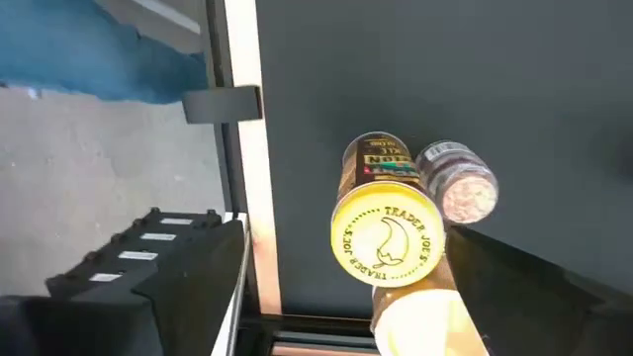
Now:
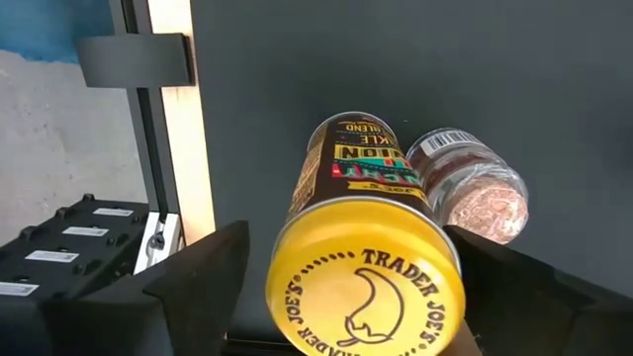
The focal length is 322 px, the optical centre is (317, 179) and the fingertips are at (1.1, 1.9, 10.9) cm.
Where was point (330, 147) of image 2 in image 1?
[361, 157]
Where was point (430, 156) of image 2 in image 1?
[431, 160]
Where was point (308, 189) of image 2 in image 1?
[350, 181]
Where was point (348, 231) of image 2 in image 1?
[376, 198]
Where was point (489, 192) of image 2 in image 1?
[468, 181]
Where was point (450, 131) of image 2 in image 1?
[446, 142]
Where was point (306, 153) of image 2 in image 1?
[342, 166]
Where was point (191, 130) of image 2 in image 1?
[259, 149]
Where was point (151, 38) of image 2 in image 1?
[233, 89]
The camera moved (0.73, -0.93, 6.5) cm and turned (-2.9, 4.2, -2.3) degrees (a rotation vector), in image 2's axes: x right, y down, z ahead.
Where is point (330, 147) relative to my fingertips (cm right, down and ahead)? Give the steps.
Same point in image 1: (361, 157)
Lens distortion: small
With the camera's turn undone = (361, 157) rotated by (2.9, -4.2, 2.3) degrees = (338, 142)
Parallax in x = 338 − 330 = 8 px, too small to triangulate
Depth ≈ 12.3 cm
Right of the camera = (x − centre x) × depth ÷ focal length = (330 − 317) × 12.3 ÷ 322 = 0.5 cm
Down from the camera = (y − centre y) × depth ÷ focal length = (147 − 179) × 12.3 ÷ 322 = -1.2 cm
From the fingertips = (right, down, depth) − fingertips = (0.5, -1.2, 12.3) − (1.1, 1.9, 10.9) = (-0.6, -3.1, 1.4) cm
Between the fingers? no
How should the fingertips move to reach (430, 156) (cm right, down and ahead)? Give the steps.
Same point in image 1: (431, 160)
Lens distortion: small
With the camera's turn undone = (431, 160) rotated by (2.9, -4.2, 2.3) degrees = (406, 148)
Parallax in x = 406 − 430 = -24 px
Pixels from centre = 406 − 317 = 89 px
Depth = (focal length × move right − pixels from centre × move ahead) ÷ parallax = (322 × 0.73 − 89 × 6.5) ÷ (-24) = (235.06 − 578.5) ÷ (-24) = -343.44 ÷ (-24) = 14.3 cm
Right of the camera = (x − centre x) × depth ÷ focal length = (430 − 317) × 14.3 ÷ 322 = 5.0 cm
Down from the camera = (y − centre y) × depth ÷ focal length = (156 − 179) × 14.3 ÷ 322 = -1.0 cm
From the fingertips = (right, down, depth) − fingertips = (5.0, -1.0, 14.3) − (1.1, 1.9, 10.9) = (3.9, -2.9, 3.4) cm
Between the fingers? no
